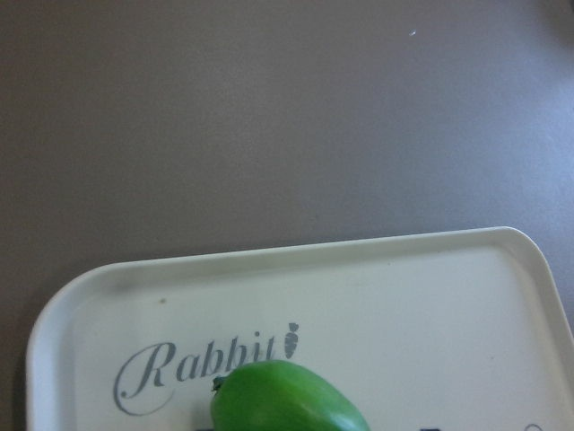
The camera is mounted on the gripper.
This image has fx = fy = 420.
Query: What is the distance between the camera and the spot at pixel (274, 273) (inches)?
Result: 8.5in
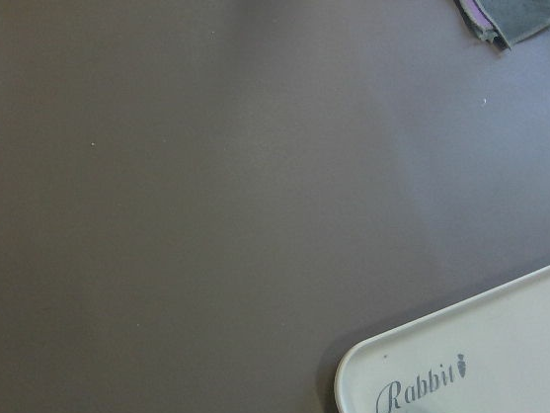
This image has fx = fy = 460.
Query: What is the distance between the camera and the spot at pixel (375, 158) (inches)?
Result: 15.6in
